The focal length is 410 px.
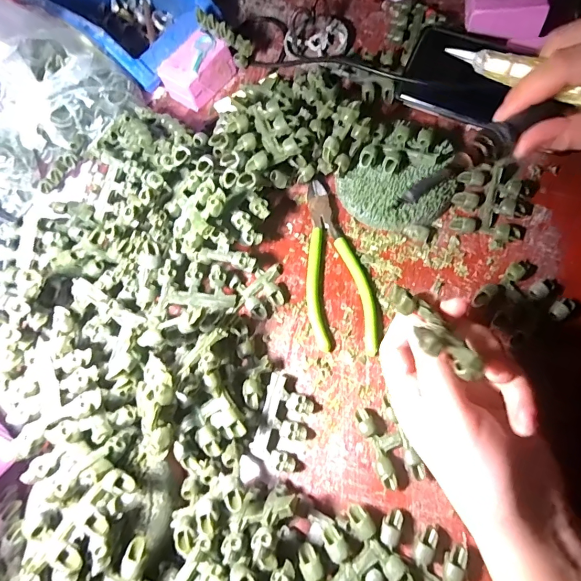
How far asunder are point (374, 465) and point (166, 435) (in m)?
0.142

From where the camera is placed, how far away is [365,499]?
11.41 inches

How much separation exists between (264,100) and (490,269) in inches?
10.86

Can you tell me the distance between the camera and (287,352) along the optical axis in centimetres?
33.5

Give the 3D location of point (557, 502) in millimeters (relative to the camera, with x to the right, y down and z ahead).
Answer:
(137, 109, 207)

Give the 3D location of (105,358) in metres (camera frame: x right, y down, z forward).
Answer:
(-0.145, 0.053, 0.335)

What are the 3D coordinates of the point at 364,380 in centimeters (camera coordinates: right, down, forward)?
(5.8, 6.9, 31.4)

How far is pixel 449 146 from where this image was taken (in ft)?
1.126

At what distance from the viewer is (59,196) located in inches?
17.14

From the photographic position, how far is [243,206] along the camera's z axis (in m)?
0.340

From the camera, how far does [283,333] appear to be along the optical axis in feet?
1.116

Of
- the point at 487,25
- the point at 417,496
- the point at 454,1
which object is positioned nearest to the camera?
the point at 417,496

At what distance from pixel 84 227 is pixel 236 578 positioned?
0.312 meters

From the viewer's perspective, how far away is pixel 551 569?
0.638 feet

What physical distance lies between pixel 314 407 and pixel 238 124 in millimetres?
237

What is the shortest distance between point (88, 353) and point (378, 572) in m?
0.248

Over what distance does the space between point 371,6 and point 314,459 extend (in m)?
0.473

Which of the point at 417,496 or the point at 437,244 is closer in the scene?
the point at 417,496

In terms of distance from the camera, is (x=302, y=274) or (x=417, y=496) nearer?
(x=417, y=496)

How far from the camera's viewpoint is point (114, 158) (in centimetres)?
37.6

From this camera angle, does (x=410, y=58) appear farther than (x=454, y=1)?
No

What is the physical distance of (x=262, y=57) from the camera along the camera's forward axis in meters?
0.444

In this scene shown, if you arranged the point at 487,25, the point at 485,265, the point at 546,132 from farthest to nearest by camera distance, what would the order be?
the point at 487,25
the point at 485,265
the point at 546,132
